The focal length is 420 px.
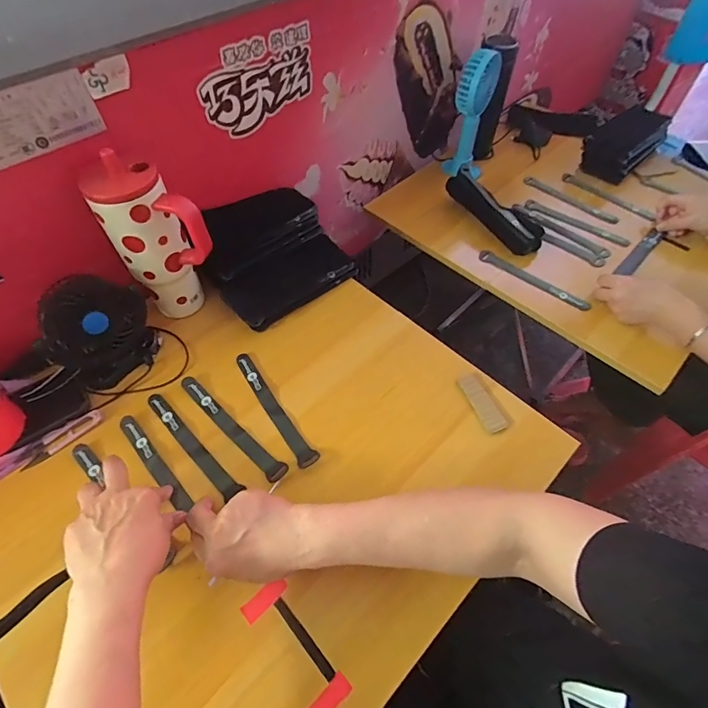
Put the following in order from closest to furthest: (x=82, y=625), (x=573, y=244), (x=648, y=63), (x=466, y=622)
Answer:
1. (x=82, y=625)
2. (x=466, y=622)
3. (x=573, y=244)
4. (x=648, y=63)

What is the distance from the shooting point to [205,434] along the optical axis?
0.528 meters

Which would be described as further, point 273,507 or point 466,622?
point 466,622

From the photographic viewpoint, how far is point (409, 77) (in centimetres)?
76.2

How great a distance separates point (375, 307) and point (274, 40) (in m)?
0.377

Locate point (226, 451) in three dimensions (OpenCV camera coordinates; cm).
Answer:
(-15.6, 11.9, 51.5)

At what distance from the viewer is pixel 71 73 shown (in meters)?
0.432

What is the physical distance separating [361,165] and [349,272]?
27.7 centimetres

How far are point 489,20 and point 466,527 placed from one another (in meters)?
0.910

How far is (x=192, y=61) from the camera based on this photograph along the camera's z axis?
1.657 ft

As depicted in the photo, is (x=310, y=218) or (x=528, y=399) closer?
(x=310, y=218)

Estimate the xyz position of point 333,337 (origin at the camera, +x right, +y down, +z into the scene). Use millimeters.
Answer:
(-30, -24, 605)

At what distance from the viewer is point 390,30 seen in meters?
0.660

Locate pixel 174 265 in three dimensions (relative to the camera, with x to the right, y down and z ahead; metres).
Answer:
(-0.239, -0.118, 0.561)

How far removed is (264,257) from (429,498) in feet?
1.401

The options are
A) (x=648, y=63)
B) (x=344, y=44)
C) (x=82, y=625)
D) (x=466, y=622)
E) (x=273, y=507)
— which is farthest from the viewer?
(x=648, y=63)

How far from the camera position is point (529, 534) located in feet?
1.136

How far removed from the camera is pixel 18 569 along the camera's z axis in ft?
1.474

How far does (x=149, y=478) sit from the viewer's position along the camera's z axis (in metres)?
0.496

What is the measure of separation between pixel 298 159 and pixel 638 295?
57.8cm

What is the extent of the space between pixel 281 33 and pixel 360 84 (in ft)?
0.576

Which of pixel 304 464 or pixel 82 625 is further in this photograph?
pixel 304 464

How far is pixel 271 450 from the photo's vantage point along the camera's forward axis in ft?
1.680
